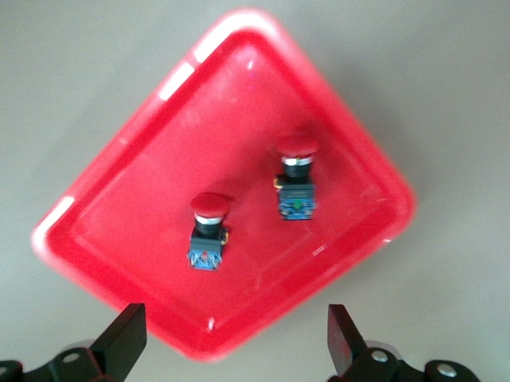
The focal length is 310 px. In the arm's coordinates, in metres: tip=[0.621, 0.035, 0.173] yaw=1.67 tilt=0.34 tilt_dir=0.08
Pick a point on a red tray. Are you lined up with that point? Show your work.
Red tray: at (144, 183)
Going straight down, the gripper lands at: (248, 185)
Gap right in the picture ~ -0.107 m
Gap up in the picture ~ 0.005 m
Picture right, in the arm's axes = (cos(yaw), sin(yaw)) = (cos(1.67), sin(1.67)) = (-0.099, 0.995)
Picture up, in the arm's axes = (-sin(yaw), cos(yaw)) = (-0.995, -0.099)
Move = gap right * picture right + gap up * picture up = -0.107 * (-0.099, 0.995) + 0.005 * (-0.995, -0.099) = (0.006, -0.107) m
Target = tip + move = (0.621, 0.035) + (0.006, -0.107) = (0.627, -0.072) m
Length of the move = sqrt(0.006**2 + (-0.107)**2) = 0.107 m
Lined up (within 0.02 m)? 0.107 >= 0.02, so no
